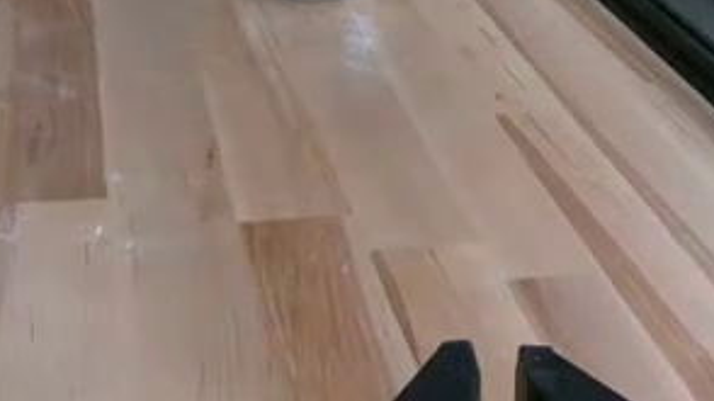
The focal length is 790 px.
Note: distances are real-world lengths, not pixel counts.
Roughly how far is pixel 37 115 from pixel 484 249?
0.189m

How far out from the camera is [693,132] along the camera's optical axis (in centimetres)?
40.3

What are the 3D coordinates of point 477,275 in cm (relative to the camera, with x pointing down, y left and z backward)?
(2.8, -4.6, -29.2)

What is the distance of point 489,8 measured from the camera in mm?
492

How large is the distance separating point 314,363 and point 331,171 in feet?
0.345

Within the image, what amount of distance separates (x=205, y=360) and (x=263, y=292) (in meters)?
0.036

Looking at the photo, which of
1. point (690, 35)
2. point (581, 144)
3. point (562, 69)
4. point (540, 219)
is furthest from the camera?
point (690, 35)

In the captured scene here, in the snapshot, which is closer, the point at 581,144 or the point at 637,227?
the point at 637,227

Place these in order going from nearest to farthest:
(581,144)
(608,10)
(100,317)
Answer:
(100,317), (581,144), (608,10)

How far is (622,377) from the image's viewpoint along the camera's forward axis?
25.9cm

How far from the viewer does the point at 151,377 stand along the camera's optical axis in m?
0.237

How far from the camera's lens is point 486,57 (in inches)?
17.28

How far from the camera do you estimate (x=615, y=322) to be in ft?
0.921

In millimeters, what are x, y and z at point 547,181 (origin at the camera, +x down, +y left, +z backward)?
(-9, -86, -348)

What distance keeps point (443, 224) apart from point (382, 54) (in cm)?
13.8

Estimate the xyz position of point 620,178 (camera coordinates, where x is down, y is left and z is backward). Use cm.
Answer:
(-1.0, -12.3, -35.8)

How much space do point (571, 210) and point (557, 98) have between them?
99 mm

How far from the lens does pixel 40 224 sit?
283 mm

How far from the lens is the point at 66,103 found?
13.54 inches

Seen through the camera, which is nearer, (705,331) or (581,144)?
(705,331)

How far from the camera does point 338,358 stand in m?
0.251

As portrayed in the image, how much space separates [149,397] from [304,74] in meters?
0.205
